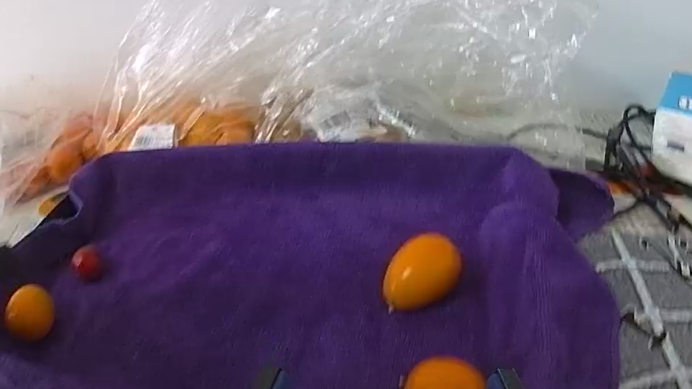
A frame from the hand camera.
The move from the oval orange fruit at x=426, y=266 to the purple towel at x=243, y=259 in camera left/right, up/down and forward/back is 10.4 cm to the left, 0.3 cm up and 4.7 cm forward.
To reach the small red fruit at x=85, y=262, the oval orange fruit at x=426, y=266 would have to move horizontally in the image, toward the left.
